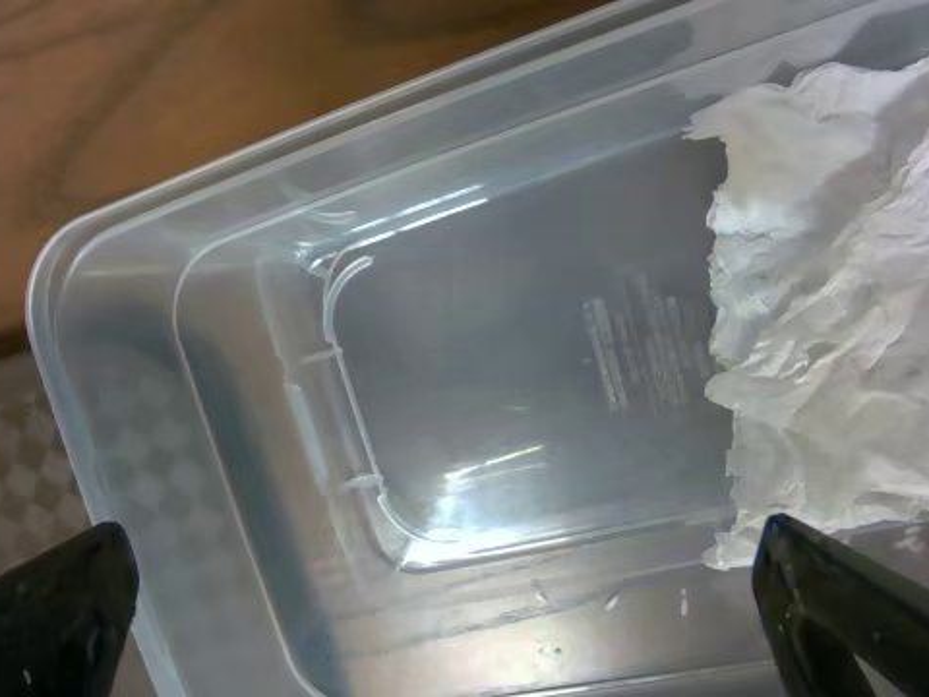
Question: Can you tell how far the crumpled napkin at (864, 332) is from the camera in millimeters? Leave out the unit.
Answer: 151

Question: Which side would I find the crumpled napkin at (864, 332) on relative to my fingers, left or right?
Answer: right

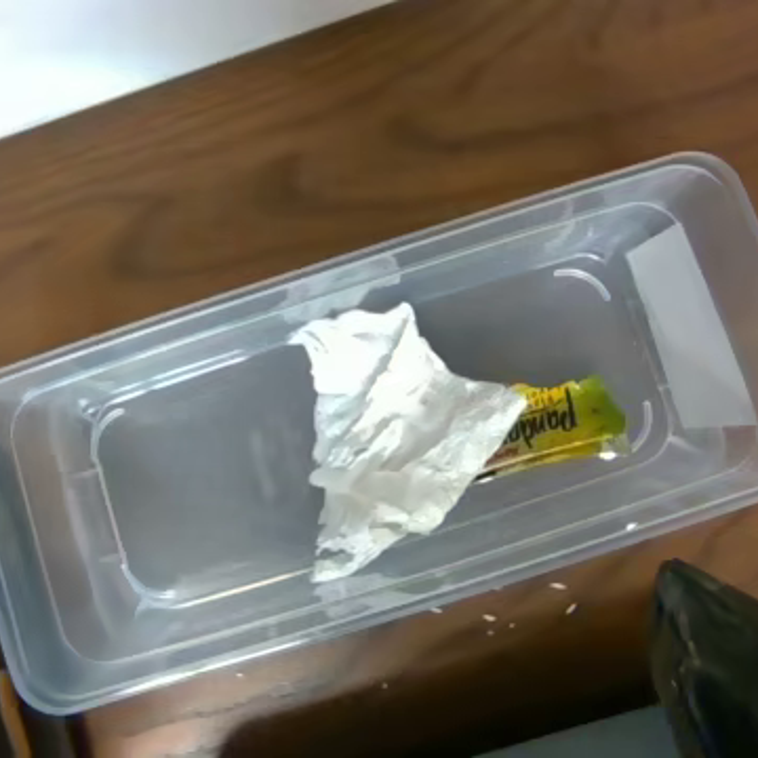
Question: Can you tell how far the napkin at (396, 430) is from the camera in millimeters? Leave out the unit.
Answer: 321

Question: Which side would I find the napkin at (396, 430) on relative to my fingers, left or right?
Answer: right

